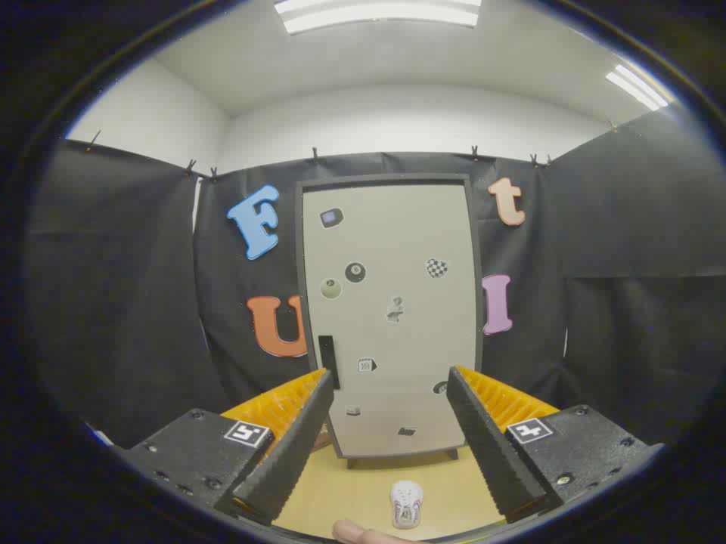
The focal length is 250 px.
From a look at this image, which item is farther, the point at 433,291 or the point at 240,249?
the point at 240,249

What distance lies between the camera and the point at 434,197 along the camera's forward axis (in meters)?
0.510

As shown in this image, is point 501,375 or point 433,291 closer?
point 433,291

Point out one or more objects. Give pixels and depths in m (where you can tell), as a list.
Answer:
- black cloth wall (118, 302)
- small square marker (247, 434): 0.067 m
- shoe cabinet (390, 317): 0.508 m
- small pale shoe (406, 504)
- dark vertical handle (327, 361): 0.513 m

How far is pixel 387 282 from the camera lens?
510 mm

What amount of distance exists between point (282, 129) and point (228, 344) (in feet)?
5.057

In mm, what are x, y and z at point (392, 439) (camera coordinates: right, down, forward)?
(70, 520, 523)

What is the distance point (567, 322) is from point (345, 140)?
1.704 meters

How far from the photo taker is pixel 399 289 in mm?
508

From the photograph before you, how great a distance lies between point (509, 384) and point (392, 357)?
0.965 m

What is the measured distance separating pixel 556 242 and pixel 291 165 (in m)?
1.423

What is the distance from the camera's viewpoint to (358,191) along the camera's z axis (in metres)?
0.529

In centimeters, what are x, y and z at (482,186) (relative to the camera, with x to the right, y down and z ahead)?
(57.2, -49.1, 104.8)

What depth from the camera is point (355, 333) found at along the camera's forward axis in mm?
511

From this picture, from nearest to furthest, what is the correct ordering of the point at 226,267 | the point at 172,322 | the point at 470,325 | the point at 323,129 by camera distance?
the point at 470,325, the point at 172,322, the point at 226,267, the point at 323,129

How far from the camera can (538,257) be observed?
1.007 m

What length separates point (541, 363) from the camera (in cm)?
96.9

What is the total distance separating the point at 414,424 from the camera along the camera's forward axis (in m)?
0.516
